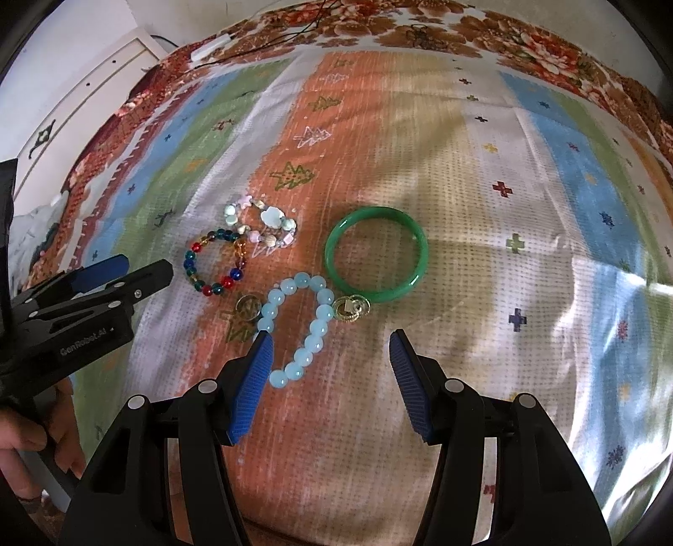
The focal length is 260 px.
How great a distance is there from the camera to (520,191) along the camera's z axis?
175 mm

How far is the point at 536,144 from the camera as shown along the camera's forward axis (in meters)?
0.196

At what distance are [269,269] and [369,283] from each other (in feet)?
0.240

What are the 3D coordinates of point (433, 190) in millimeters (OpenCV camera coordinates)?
(78, -68, 188)

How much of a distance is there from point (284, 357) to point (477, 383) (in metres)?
0.123

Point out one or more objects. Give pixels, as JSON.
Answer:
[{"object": "bracelets", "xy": [215, 265]}]

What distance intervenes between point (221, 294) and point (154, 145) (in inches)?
13.86

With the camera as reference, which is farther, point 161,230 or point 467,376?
point 161,230

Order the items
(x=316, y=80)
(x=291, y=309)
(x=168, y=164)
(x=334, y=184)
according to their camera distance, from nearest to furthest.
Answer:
(x=291, y=309) < (x=334, y=184) < (x=168, y=164) < (x=316, y=80)

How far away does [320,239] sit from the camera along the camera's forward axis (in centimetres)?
19.0

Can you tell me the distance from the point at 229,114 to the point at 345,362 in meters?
0.361

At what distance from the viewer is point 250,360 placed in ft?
0.307

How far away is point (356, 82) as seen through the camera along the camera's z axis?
0.281 metres

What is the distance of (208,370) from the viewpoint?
0.524 feet

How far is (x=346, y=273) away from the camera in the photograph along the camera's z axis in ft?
0.577

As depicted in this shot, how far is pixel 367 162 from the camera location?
8.40 inches

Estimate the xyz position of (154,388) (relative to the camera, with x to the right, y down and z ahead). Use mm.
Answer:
(-145, 91, 155)

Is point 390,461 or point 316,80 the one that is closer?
point 390,461
